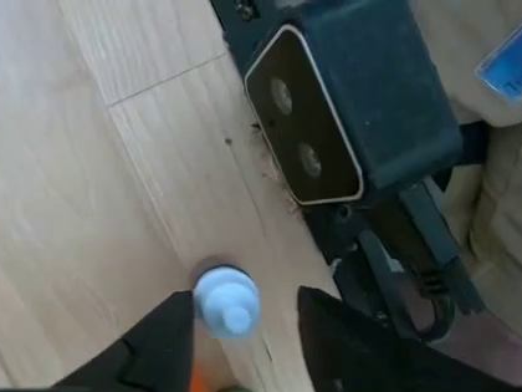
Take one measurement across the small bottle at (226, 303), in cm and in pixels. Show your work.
Real size ≈ 2.0 cm
Endpoints: (226, 266), (226, 337)
Size in pixels = 337 − 266 = 71 px
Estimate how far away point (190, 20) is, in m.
0.131
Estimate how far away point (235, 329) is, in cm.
9.9
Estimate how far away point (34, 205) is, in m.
0.131
